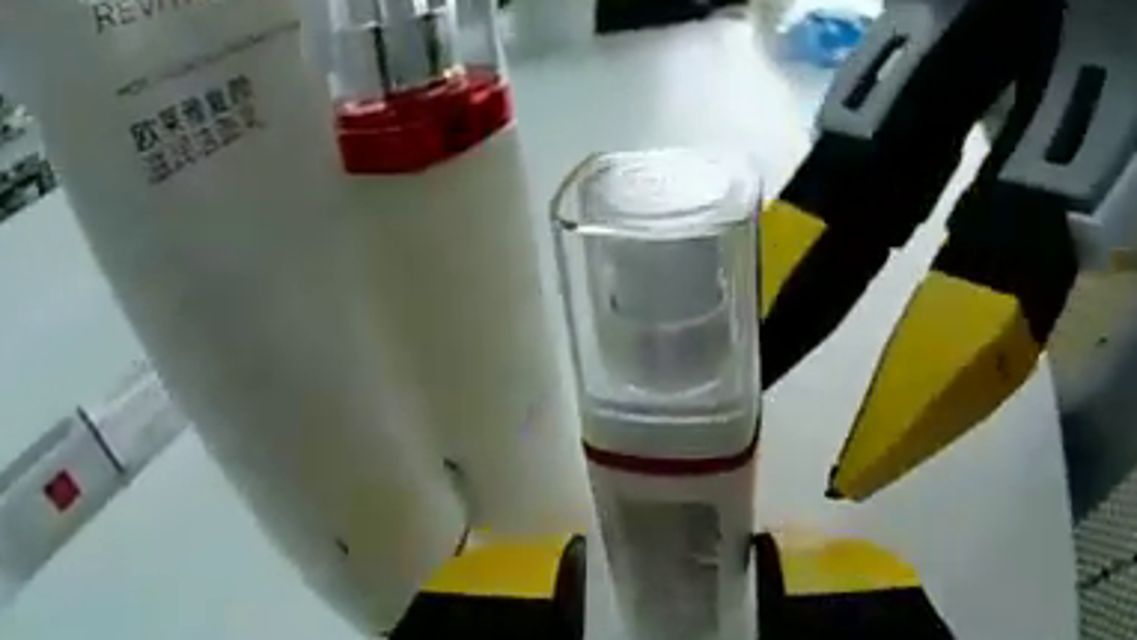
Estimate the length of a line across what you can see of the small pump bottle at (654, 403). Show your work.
Real size ≈ 2.7 cm
Edges: (578, 403), (760, 403)
Size in the image = 760 - 578 = 182 px
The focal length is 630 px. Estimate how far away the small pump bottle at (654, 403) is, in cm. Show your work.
Distance from the camera = focal length · real size / size in the image = 630 · 2.7 / 182 = 9.3 cm
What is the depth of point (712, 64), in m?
0.743
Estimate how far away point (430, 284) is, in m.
0.115
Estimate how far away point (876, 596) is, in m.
0.078
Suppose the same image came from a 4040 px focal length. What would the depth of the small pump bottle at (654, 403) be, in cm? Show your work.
Distance from the camera = focal length · real size / size in the image = 4040 · 2.7 / 182 = 59.9 cm
